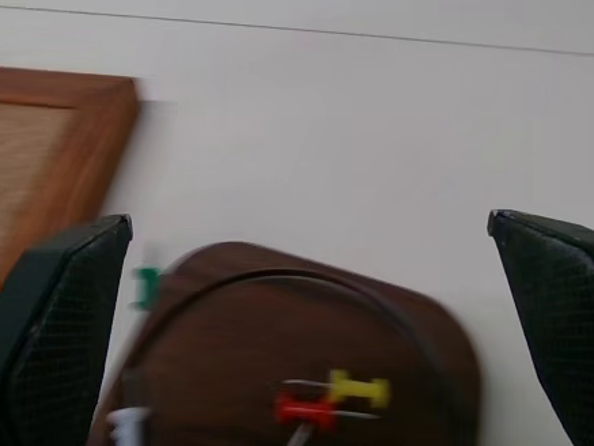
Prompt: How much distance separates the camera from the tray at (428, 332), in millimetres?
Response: ~147 millimetres.

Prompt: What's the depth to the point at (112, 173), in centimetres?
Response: ~18.4 centimetres.

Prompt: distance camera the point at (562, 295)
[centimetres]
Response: ~8.4 centimetres.

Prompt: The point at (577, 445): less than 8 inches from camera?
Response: Yes.

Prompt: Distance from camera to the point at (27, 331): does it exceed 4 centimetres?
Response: Yes.

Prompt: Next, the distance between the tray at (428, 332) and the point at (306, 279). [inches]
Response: ~1.4 inches.

